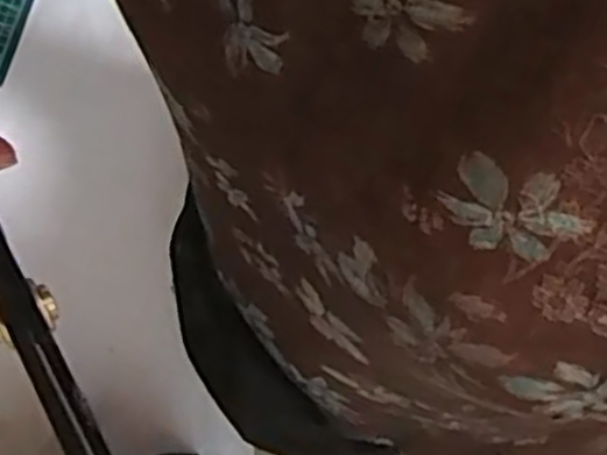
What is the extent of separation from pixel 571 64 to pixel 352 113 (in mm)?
71

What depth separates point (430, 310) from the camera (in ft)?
0.784

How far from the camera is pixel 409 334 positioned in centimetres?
25.2

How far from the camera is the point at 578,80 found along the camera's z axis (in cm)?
18.2

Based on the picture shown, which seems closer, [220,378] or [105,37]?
[220,378]

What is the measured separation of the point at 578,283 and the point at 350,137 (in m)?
0.076

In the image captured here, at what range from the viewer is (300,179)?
0.274m

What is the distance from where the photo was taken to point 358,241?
0.255 metres

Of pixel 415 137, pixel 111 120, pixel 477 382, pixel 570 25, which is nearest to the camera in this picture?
pixel 570 25

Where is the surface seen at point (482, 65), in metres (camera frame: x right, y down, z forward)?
(0.042, -0.038, 0.197)

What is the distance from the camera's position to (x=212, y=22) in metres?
0.260

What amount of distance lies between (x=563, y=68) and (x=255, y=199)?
15.6 centimetres

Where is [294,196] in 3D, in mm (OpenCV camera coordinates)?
(-3, -10, 283)

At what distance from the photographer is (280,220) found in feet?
1.016

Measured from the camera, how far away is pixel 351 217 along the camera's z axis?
0.840ft

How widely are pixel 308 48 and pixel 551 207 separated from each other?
8.1cm

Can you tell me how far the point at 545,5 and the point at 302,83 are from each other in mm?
84

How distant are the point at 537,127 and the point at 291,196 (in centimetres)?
10.9

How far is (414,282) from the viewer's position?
0.238 m

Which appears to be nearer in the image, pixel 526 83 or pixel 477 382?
pixel 526 83

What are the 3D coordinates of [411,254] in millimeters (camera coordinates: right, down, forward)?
(31, 8, 235)

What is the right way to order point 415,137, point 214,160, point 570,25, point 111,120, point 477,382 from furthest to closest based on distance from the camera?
point 111,120 > point 214,160 > point 477,382 > point 415,137 > point 570,25

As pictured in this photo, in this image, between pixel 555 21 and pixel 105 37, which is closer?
pixel 555 21
